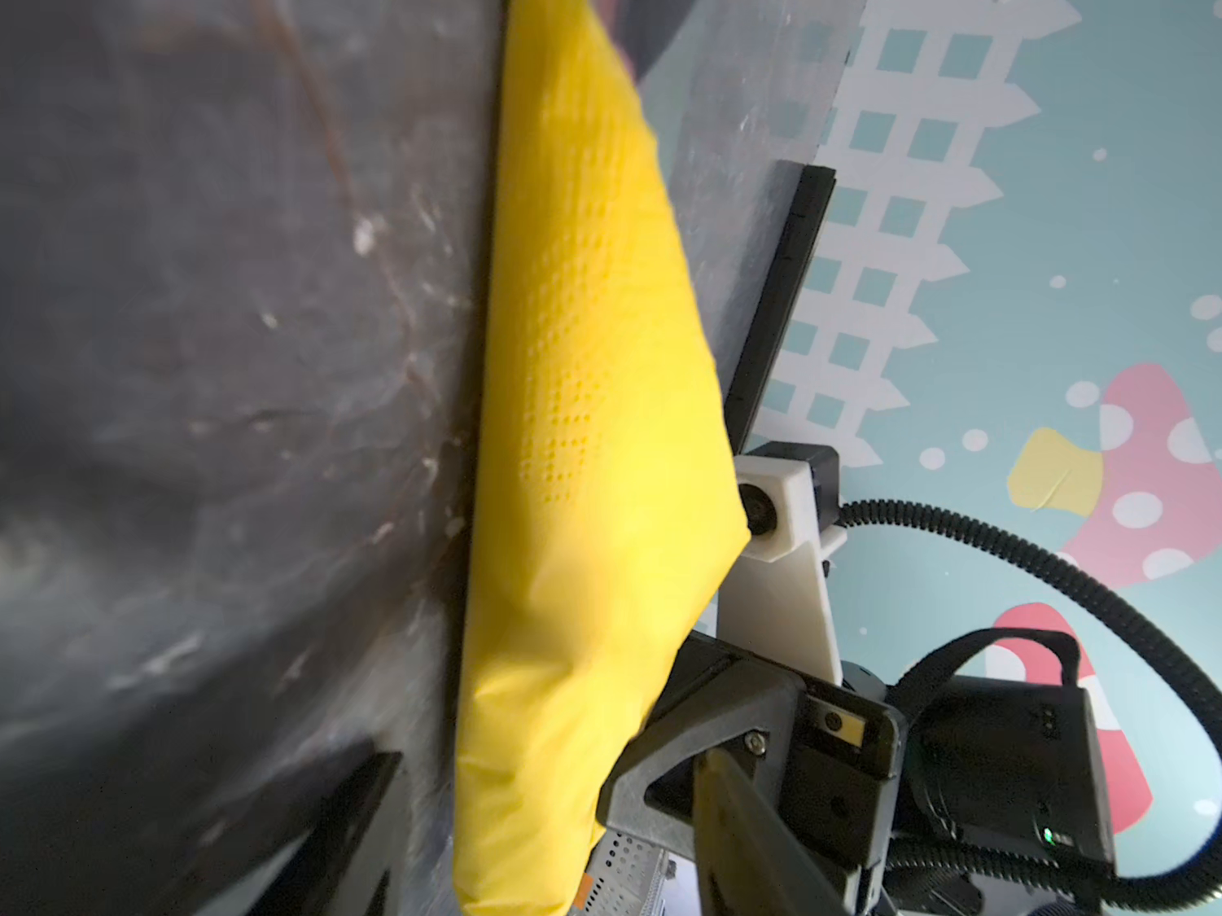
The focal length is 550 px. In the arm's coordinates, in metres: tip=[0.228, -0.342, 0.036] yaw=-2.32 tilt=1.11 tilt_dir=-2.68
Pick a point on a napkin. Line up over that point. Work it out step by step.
Napkin: at (582, 473)
Where the gripper would land: (460, 739)
Error right in the image: about 0.028 m
Error up in the image: about 0.043 m
Image right, in the arm's axes = (cos(yaw), sin(yaw)) = (cos(-2.32), sin(-2.32)) = (-0.681, -0.732)
Image up, in the arm's axes = (-sin(yaw), cos(yaw)) = (0.732, -0.681)
Move = error right * image right + error up * image up = 0.028 * (-0.681, -0.732) + 0.043 * (0.732, -0.681) = (0.012, -0.050) m
New position = tip + move = (0.228, -0.342) + (0.012, -0.050) = (0.240, -0.392) m
Length of the move = sqrt(0.012^2 + (-0.050)^2) = 0.051 m
Lined up to begin with (within 0.02 m)? 0.051 >= 0.02, so no
